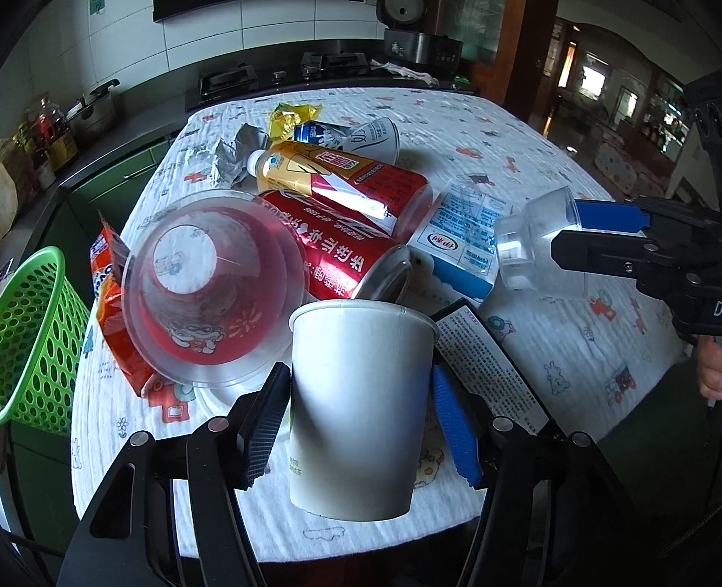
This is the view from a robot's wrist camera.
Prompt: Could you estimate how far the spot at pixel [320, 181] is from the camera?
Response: ~7.7 in

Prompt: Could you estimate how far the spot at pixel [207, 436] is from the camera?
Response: ~2.6 in

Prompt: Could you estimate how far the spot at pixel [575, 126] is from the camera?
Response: ~125.2 in

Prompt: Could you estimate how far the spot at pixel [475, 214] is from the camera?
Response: ~8.3 in

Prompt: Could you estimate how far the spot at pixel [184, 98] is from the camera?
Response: ~28.1 in

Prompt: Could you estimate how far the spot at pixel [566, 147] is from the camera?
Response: ~119.9 in

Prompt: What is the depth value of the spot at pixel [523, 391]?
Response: ~5.8 in

